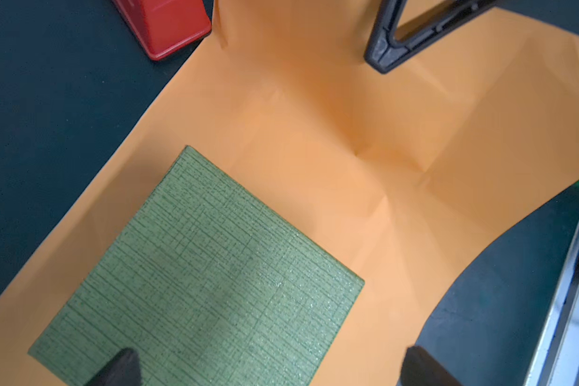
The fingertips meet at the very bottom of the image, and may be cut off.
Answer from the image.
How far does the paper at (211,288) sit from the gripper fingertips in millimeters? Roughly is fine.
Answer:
From the fingertips, the distance to the paper at (211,288) comes to 85 millimeters.
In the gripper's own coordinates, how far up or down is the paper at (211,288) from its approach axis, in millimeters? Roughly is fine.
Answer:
In gripper coordinates, the vertical correction needed to align with the paper at (211,288) is 33 millimeters down.
